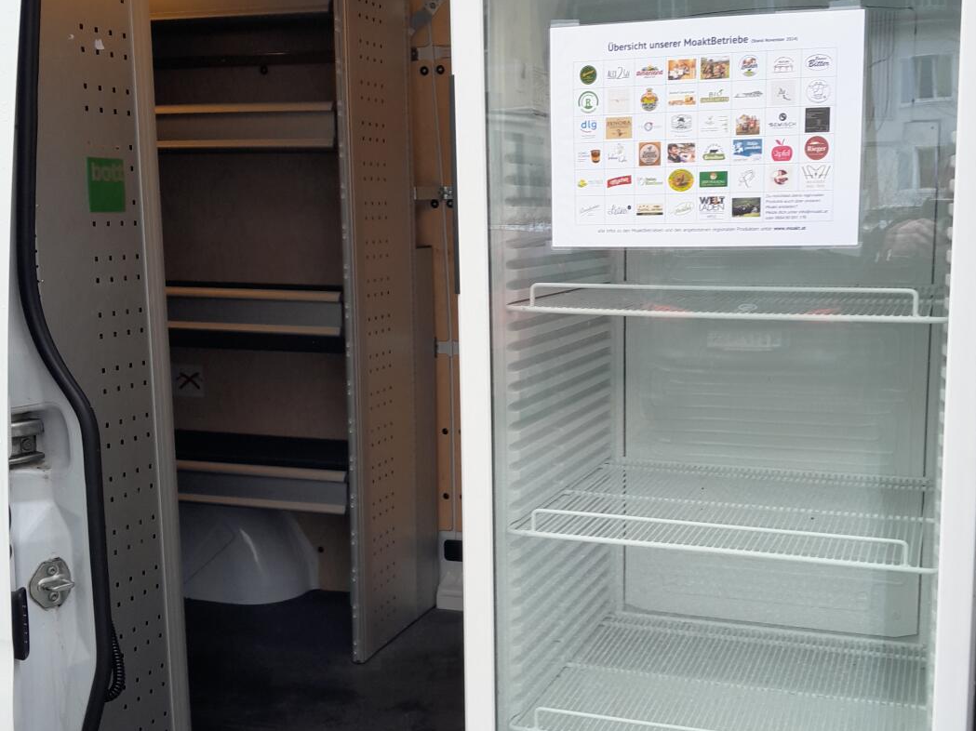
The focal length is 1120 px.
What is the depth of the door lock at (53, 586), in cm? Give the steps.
Endpoints: (50, 558), (50, 610)
Real size ≈ 7.5 cm
Size in pixels = 610 - 558 = 52 px
Depth = focal length * real size / size in pixels = 1120 * 7.5 / 52 = 161.5 cm
